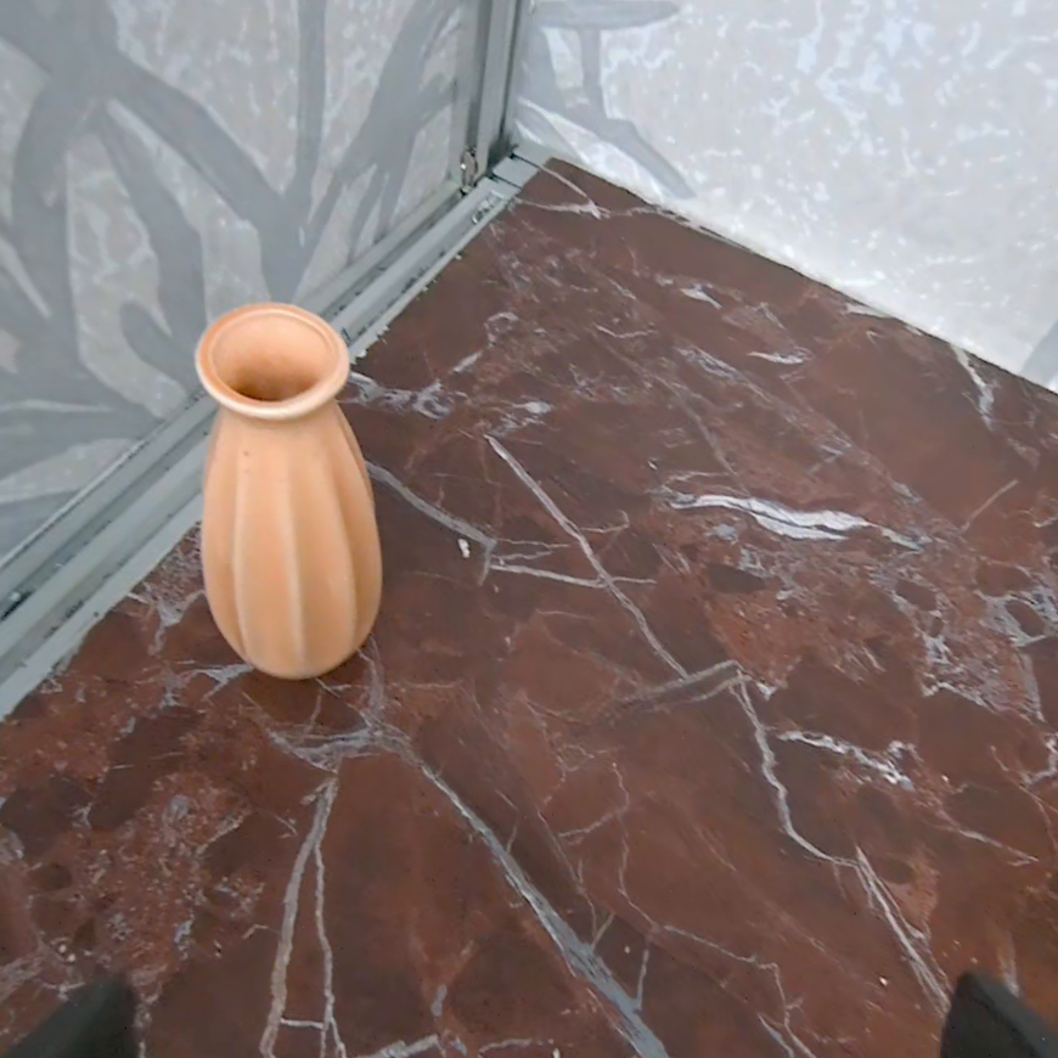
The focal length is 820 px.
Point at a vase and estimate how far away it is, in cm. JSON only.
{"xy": [286, 487], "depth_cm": 22.7}
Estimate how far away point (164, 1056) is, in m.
0.235
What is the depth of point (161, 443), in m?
0.411
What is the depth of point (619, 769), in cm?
30.8
